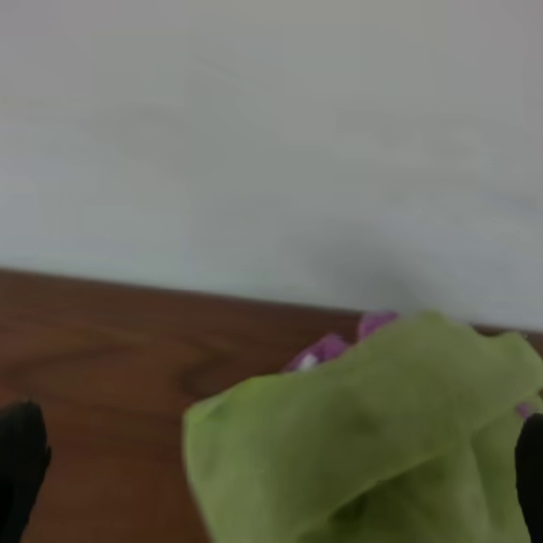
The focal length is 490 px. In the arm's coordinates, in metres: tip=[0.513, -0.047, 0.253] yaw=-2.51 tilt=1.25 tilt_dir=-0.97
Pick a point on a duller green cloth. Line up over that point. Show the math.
Duller green cloth: pixel (349, 451)
Where the gripper would land: below the image
Offset right in the image ≈ 0.050 m
Offset up in the image ≈ 0.084 m
Image right, in the arm's axes = (cos(yaw), sin(yaw)) = (cos(-2.51), sin(-2.51)) = (-0.807, -0.590)
Image up, in the arm's axes = (-sin(yaw), cos(yaw)) = (0.590, -0.807)
Move = offset right × image right + offset up × image up = 0.050 × (-0.807, -0.590) + 0.084 × (0.590, -0.807) = (0.009, -0.097) m
New position = tip + move = (0.513, -0.047) + (0.009, -0.097) = (0.522, -0.144) m
Length of the move = √(0.009² + (-0.097)²) = 0.097 m
Lined up before the move (within 0.02 m)? 0.097 ≥ 0.02, so no
